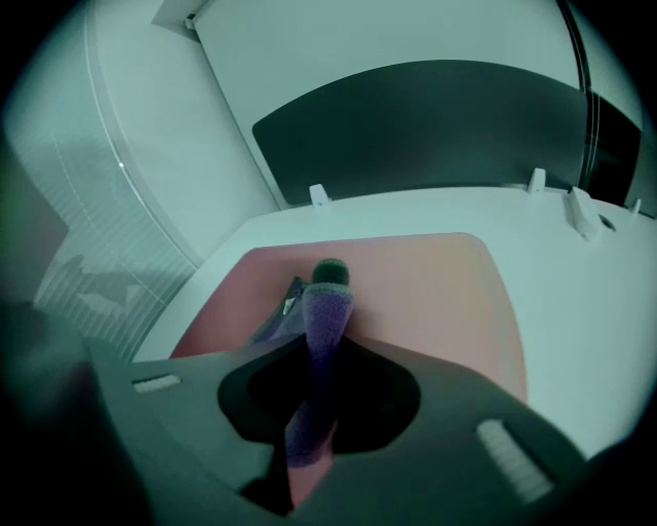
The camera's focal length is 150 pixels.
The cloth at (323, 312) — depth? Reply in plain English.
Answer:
0.087 m.
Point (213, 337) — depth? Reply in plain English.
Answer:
0.189 m.
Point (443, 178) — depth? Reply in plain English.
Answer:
0.253 m.
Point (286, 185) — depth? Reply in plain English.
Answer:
0.379 m.
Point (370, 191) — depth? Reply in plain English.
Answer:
0.333 m.
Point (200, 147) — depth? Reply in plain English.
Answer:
0.354 m.
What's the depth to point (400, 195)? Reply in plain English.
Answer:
Approximately 0.304 m.
